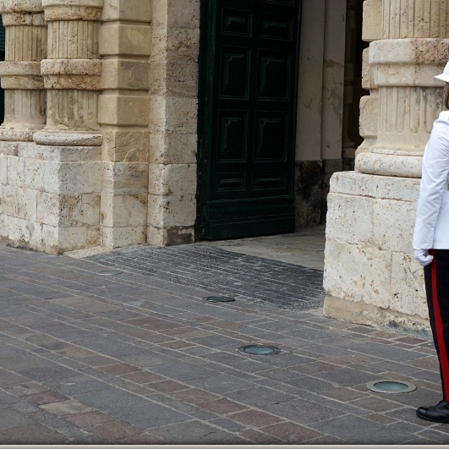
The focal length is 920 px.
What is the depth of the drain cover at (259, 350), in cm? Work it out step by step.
Edges: (238, 349), (280, 349)
Physical size ≈ 27.6 cm
Apparent size = 280 - 238 = 42 px
Depth = focal length · physical size / apparent size = 920 · 27.6 / 42 = 604.6 cm
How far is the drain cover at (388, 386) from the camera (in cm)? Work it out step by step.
Edges: (366, 386), (416, 386)
Physical size ≈ 27.5 cm
Apparent size = 416 - 366 = 50 px
Depth = focal length · physical size / apparent size = 920 · 27.5 / 50 = 506.0 cm
